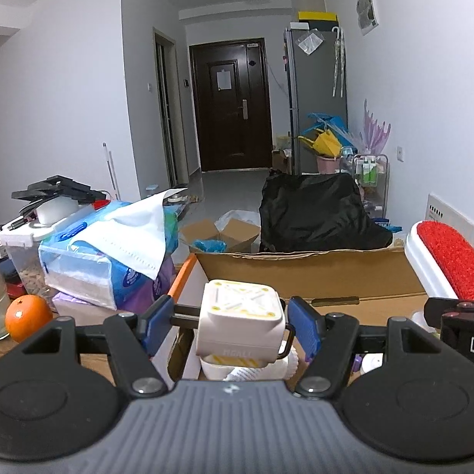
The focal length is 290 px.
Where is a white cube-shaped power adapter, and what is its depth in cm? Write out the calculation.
Position in the image: (240, 322)
Edge pixels: (199, 320), (285, 330)
Size in pixels = √((285 − 199)² + (330 − 320)²) = 87 px
Real size ≈ 4.0 cm
Distance from the camera = focal length × real size ÷ size in pixels = 290 × 4.0 ÷ 87 = 13.3 cm
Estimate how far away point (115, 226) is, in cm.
27.8
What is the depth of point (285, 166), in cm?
373.3
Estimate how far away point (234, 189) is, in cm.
353.5
